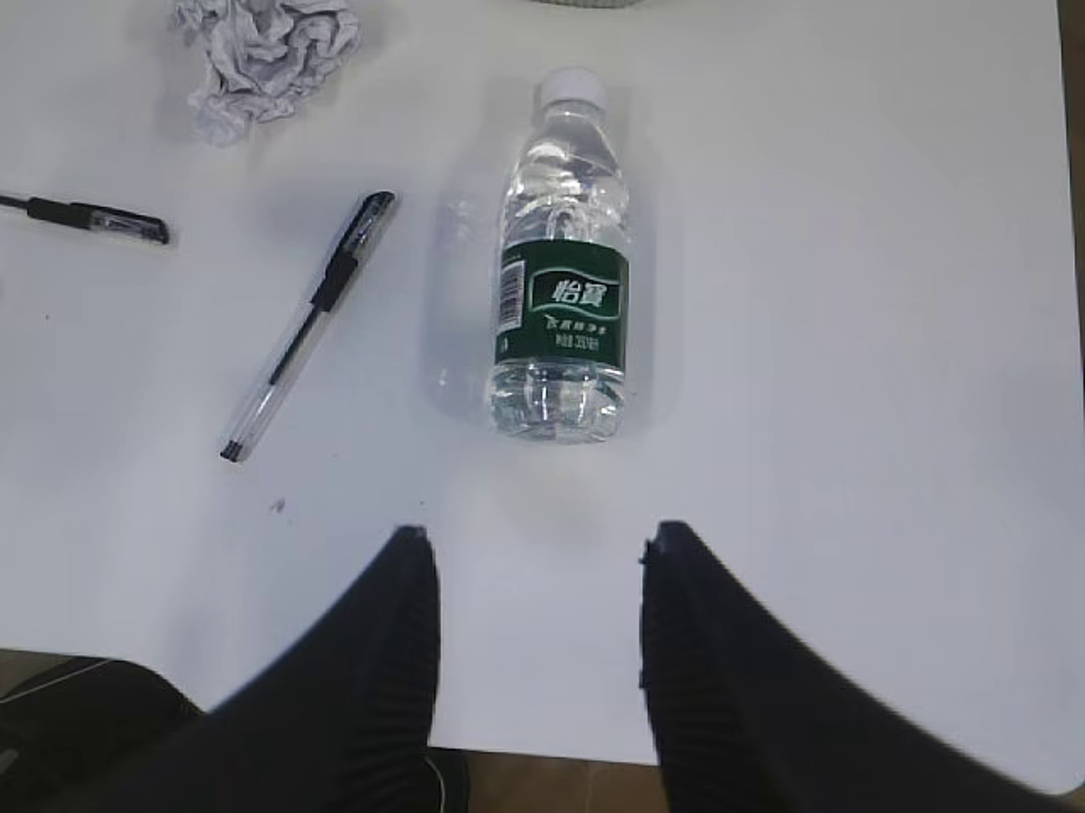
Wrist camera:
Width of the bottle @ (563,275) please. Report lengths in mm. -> About 56 mm
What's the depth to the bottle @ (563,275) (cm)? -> About 35.9 cm
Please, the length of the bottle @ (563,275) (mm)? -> About 178 mm
